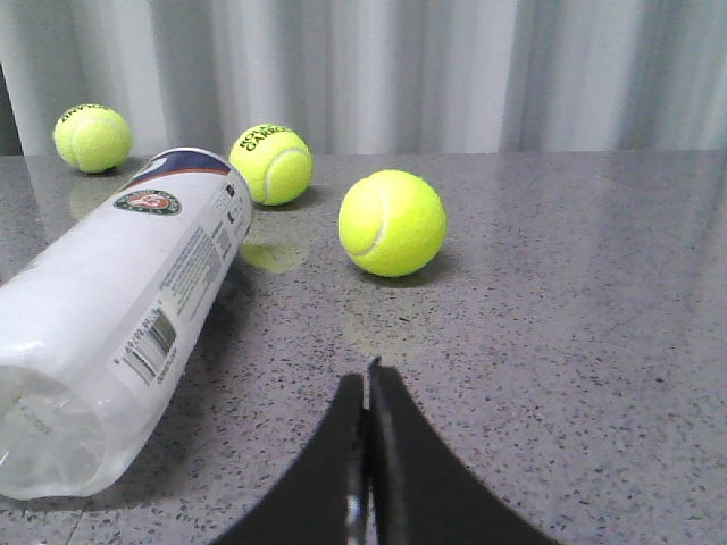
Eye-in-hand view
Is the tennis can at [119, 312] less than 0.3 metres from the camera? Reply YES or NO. YES.
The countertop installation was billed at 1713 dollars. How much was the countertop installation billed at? It was billed at 1713 dollars.
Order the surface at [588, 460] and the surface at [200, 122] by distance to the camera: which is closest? surface at [588, 460]
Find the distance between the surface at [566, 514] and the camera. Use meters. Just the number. 0.193
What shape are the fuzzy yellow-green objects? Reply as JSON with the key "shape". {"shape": "sphere"}
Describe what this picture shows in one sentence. A white container lies on its side near three yellow-green tennis balls on a speckled grey surface, with a dark pointed gripper tip at the bottom edge.
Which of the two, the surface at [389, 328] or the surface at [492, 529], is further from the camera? surface at [389, 328]
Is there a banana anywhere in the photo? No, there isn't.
